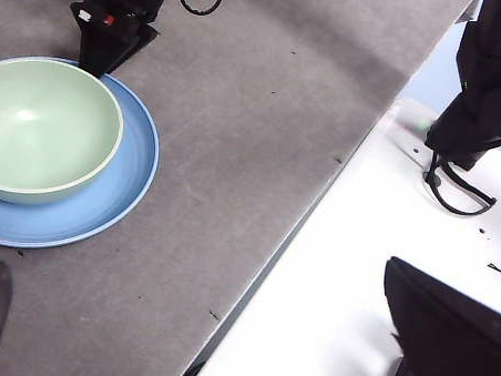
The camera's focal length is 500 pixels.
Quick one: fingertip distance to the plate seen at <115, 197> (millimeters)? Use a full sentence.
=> From the fingertips, the distance to the plate seen at <115, 197> comes to 322 mm.
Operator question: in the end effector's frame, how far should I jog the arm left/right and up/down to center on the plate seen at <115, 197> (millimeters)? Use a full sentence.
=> Aligning the claw with the plate seen at <115, 197> in gripper coordinates takes 74 mm to the left and 119 mm down.
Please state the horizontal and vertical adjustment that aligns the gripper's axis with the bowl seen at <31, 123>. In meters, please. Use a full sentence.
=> To line the gripper up with the bowl seen at <31, 123> in its own frame, it should move 0.157 m to the left and 0.067 m down.
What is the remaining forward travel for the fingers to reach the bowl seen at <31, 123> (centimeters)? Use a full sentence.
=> The axial distance from the jaws to the bowl seen at <31, 123> is 34.2 cm.
